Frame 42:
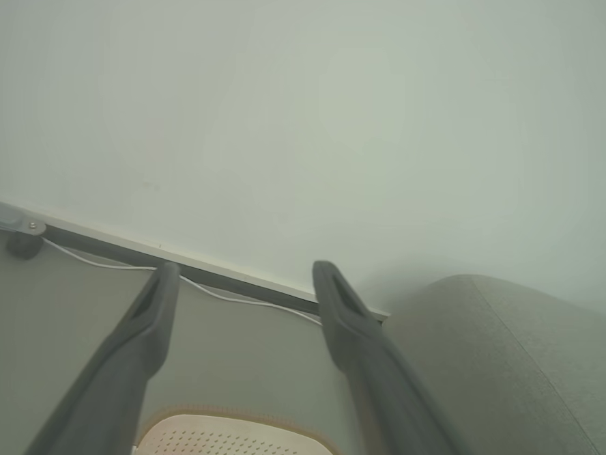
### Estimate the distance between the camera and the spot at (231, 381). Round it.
Its depth is about 62cm.

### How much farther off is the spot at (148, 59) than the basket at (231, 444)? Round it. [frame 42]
Just about 7cm.

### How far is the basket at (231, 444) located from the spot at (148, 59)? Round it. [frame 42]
That's roughly 59cm.

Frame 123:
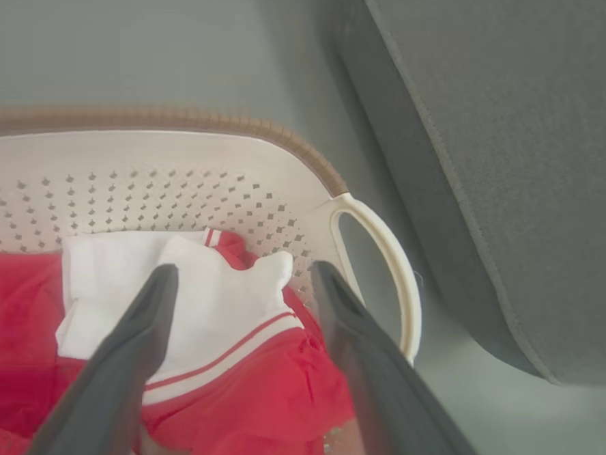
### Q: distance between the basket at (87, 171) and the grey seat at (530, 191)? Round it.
They're about 35cm apart.

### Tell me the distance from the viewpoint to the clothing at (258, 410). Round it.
Somewhere near 16cm.

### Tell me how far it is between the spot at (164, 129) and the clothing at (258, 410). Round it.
I get 16cm.

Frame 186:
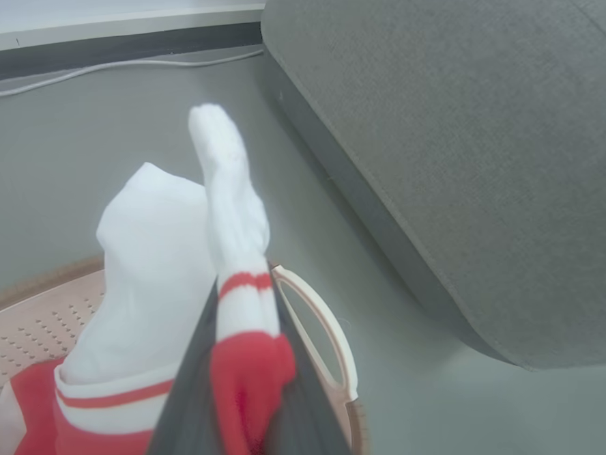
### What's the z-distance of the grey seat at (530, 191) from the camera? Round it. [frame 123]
31cm or so.

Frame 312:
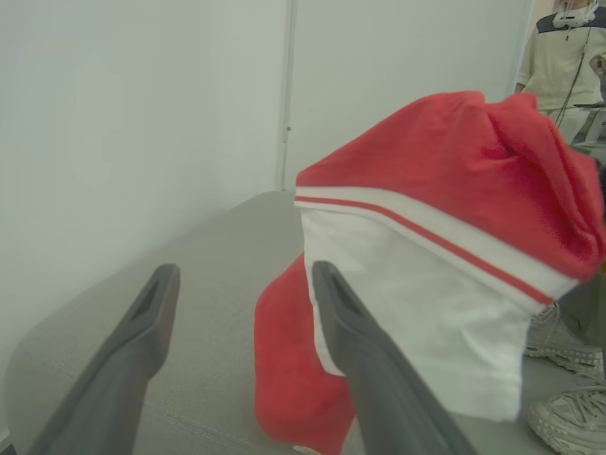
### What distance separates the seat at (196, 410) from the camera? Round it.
34cm, roughly.

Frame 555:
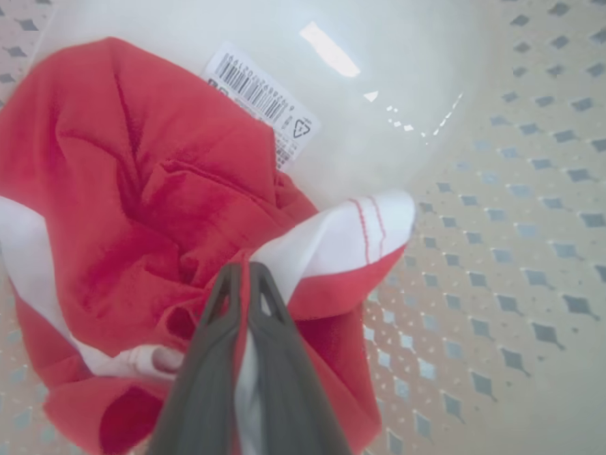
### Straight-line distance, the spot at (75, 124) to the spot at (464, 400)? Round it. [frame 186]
Just about 67cm.

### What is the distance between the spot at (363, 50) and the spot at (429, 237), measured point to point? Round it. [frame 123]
I'd say 24cm.

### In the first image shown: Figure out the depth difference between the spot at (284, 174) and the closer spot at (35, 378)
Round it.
Close to 21cm.

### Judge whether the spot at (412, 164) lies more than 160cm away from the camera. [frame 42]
nope

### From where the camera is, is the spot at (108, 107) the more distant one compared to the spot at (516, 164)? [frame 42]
nope

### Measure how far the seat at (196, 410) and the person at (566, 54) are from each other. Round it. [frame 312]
The distance is about 273cm.

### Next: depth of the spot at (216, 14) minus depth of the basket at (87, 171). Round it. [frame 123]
Depth difference is 30cm.

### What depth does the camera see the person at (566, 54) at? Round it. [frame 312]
Looks like 215cm.

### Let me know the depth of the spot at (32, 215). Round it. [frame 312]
52cm, roughly.

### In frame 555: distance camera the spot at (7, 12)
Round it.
The spot at (7, 12) sits about 13cm away.

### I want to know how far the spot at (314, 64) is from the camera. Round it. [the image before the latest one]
Approximately 127cm.

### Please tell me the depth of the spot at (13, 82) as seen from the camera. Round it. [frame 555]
The depth is 15cm.

